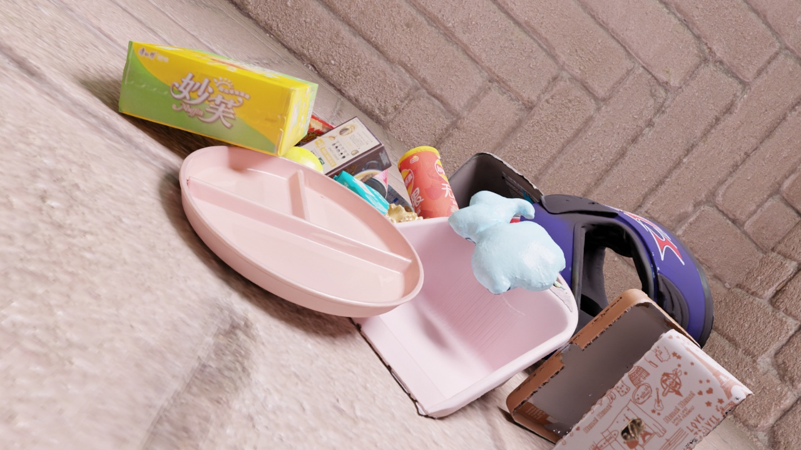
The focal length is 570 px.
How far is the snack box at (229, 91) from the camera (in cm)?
62.2
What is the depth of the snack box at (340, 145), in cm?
84.9
